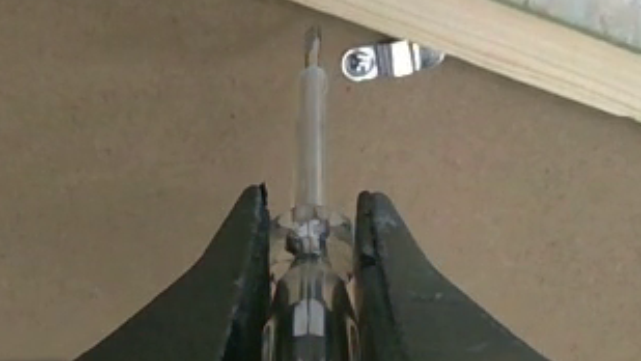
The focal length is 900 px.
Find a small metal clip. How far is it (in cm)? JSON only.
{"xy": [386, 59], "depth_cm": 21.0}
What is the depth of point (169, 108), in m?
0.208
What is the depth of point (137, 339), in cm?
8.7
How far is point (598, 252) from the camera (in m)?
0.224
